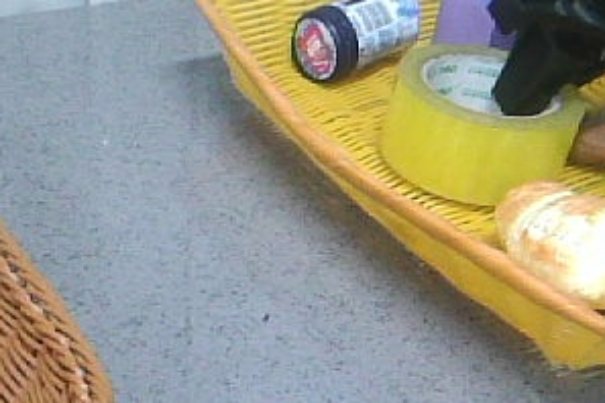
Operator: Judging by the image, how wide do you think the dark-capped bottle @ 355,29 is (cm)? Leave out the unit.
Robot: 4.4
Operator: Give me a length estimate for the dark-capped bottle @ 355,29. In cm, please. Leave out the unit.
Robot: 9.4
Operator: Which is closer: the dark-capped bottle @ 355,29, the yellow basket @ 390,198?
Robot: yellow basket
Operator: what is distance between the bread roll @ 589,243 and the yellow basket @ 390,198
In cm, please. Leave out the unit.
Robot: 9.5
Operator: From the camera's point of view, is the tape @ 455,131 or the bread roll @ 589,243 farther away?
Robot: tape
